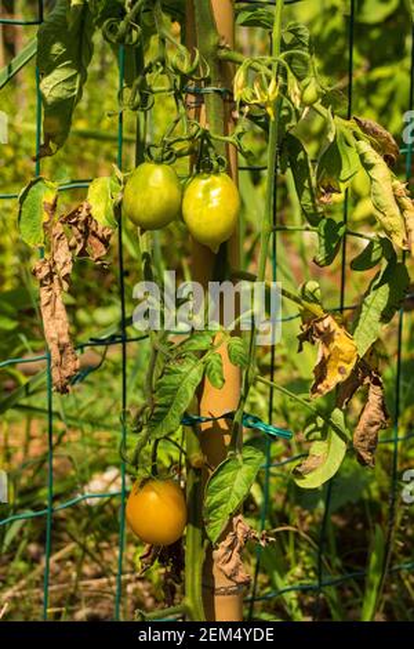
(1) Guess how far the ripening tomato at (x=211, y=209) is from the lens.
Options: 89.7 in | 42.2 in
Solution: 42.2 in
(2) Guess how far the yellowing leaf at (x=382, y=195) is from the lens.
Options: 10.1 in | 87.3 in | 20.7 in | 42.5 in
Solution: 42.5 in
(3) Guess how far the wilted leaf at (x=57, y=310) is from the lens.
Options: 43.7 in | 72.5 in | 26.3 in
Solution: 43.7 in
